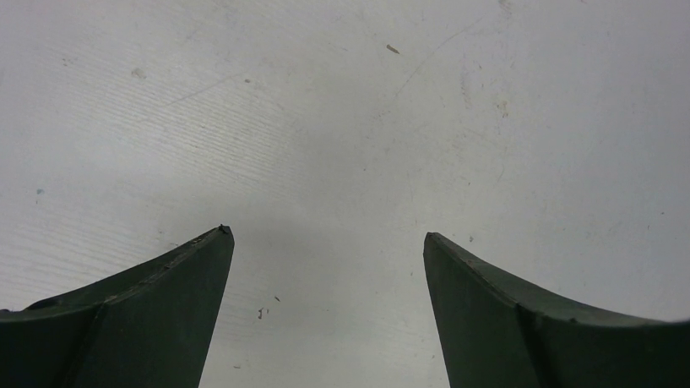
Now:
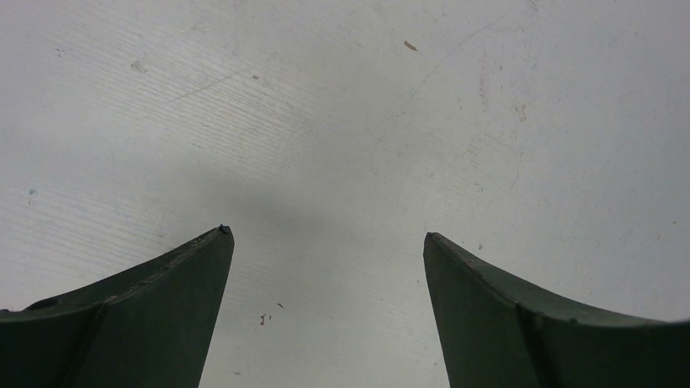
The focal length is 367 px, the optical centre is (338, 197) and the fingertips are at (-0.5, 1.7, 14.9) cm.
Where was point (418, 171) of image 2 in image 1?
[406, 166]
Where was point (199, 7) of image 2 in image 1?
[194, 17]
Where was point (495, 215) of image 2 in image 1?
[483, 208]
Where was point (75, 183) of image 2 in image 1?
[79, 183]
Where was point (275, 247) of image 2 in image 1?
[271, 241]
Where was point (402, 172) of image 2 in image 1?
[391, 168]
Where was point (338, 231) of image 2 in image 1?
[331, 225]
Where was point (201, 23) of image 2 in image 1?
[195, 32]
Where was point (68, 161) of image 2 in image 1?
[73, 162]
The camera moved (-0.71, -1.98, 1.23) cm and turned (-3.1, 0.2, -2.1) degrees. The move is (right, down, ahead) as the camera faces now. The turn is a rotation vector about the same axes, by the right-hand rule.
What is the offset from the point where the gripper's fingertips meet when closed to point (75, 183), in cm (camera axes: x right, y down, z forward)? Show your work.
Match in image 1: (79, 183)
Lens distortion: small
Corrected for the turn = (79, 183) rotated by (3.1, -0.2, 2.1) degrees = (77, 153)
Parallax in y = 153 - 183 = -30 px
Pixels from centre = 153 - 197 = -44 px
Depth = (focal length * move down - pixels from centre * move ahead) / parallax = (367 * (-1.98) - (-44) * 1.23) / (-30) = (-726.66 - (-54.12)) / (-30) = -672.54 / (-30) = 22.4 cm
Right of the camera ~ -16.3 cm
Down from the camera ~ -0.8 cm
Offset = (right, down, depth) - fingertips = (-16.3, -0.8, 22.4) - (-0.5, 1.7, 14.9) = (-15.8, -2.5, 7.5) cm
Between the fingers? no
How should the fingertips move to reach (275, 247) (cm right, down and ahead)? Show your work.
Match in image 1: (271, 241)
Lens distortion: small
Corrected for the turn = (271, 241) rotated by (3.1, -0.2, 2.1) degrees = (269, 219)
Parallax in y = 219 - 247 = -28 px
Pixels from centre = 219 - 197 = 22 px
Depth = (focal length * move down - pixels from centre * move ahead) / parallax = (367 * (-1.98) - 22 * 1.23) / (-28) = (-726.66 - 27.06) / (-28) = -753.72 / (-28) = 26.9 cm
Right of the camera = (x - centre x) * depth / focal length = (275 - 338) * 26.9 / 367 = -4.6 cm
Down from the camera = (y - centre y) * depth / focal length = (247 - 197) * 26.9 / 367 = 3.7 cm
Offset = (right, down, depth) - fingertips = (-4.6, 3.7, 26.9) - (-0.5, 1.7, 14.9) = (-4.1, 2.0, 12.0) cm
Between the fingers? no
